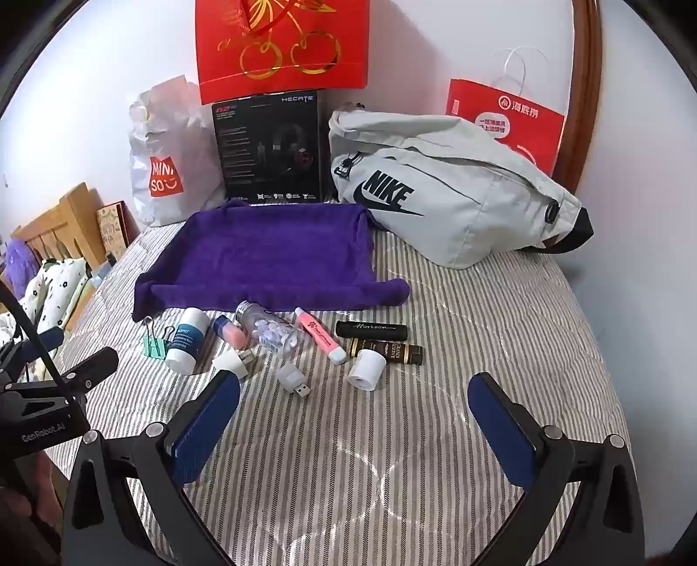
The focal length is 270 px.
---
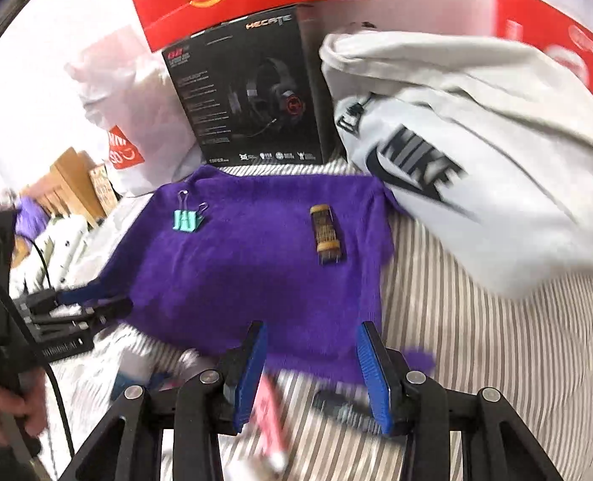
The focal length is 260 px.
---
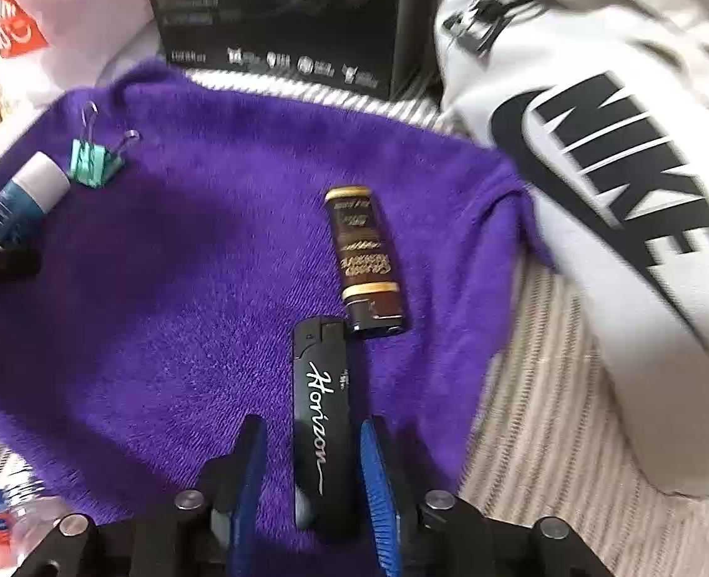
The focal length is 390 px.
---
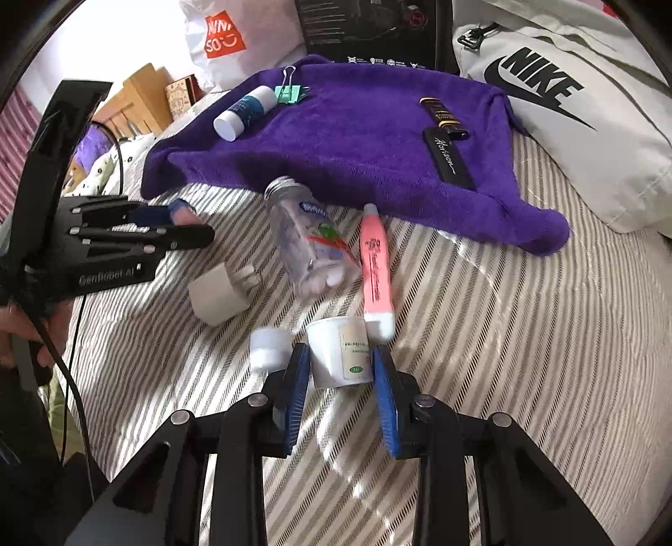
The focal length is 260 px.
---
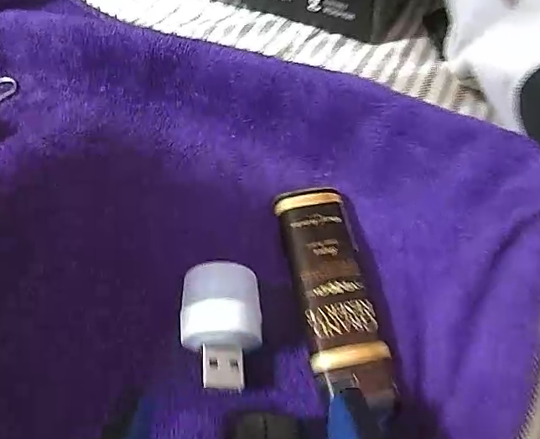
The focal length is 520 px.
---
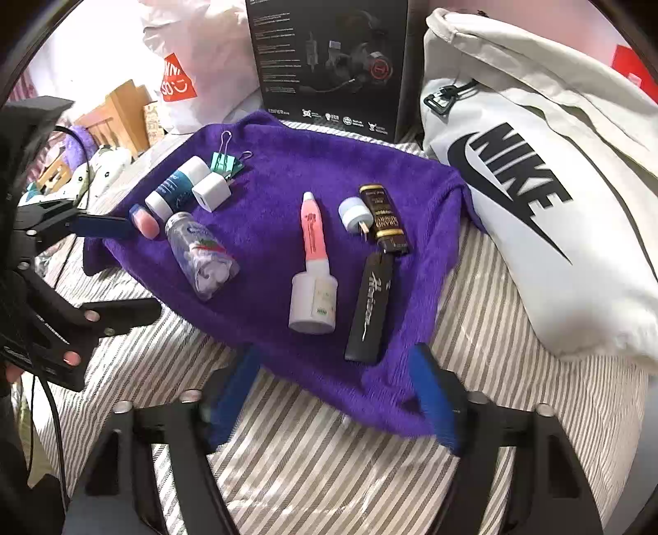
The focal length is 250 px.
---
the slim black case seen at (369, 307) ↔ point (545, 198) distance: 144 mm
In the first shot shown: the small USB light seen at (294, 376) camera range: 243 mm
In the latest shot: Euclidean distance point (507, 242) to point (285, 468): 228 mm
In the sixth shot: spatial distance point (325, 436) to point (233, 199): 226 mm
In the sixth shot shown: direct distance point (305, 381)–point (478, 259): 173 mm
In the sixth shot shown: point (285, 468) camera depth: 125 mm
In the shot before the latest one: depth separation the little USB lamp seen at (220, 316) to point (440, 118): 26 mm
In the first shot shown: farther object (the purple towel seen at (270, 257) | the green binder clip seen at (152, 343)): The purple towel
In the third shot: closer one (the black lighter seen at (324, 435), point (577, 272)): The black lighter seen at (324, 435)
